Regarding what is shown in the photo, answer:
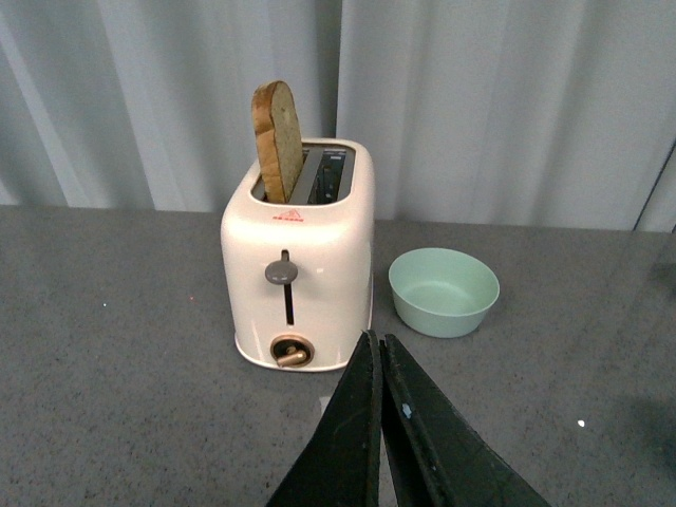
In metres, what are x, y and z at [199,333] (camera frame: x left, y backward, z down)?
(0.150, -0.457, 0.080)

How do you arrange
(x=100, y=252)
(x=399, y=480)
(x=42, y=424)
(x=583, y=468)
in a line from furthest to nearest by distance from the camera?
(x=100, y=252), (x=42, y=424), (x=583, y=468), (x=399, y=480)

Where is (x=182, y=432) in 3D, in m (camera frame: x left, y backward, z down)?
(0.131, -0.355, 0.147)

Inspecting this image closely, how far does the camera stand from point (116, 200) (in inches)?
28.00

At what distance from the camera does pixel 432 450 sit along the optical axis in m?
0.06

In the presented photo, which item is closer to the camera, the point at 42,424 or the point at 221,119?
the point at 42,424

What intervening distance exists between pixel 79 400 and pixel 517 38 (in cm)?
62.2

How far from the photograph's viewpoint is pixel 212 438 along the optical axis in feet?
1.15

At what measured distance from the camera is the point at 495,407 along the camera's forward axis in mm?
378

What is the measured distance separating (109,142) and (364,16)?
0.43 meters

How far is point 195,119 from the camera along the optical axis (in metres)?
0.61

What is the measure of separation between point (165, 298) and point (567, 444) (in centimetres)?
44.2

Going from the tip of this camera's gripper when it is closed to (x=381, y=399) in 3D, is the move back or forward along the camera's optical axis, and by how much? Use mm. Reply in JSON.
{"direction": "back", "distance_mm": 21}

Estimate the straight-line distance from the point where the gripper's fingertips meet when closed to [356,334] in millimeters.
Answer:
288

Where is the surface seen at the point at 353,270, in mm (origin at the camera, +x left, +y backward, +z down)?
(-13, -340, 9)

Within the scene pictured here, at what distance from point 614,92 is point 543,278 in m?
0.25

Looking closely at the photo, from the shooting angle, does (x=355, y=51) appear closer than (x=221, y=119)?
Yes

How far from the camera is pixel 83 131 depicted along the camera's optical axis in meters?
0.64

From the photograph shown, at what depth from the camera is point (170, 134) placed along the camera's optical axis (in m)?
0.61

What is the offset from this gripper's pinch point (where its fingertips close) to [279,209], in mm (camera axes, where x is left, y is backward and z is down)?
(55, -236, -61)

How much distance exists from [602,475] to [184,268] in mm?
499

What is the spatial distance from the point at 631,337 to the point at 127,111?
2.329ft

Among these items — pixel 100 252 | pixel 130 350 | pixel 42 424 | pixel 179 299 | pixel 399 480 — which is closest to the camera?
pixel 399 480

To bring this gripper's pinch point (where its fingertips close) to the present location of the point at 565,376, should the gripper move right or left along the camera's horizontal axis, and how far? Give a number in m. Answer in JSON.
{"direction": "right", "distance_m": 0.213}

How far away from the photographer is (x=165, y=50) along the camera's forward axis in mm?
549

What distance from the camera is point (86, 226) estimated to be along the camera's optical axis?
2.184ft

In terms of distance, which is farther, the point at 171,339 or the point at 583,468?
the point at 171,339
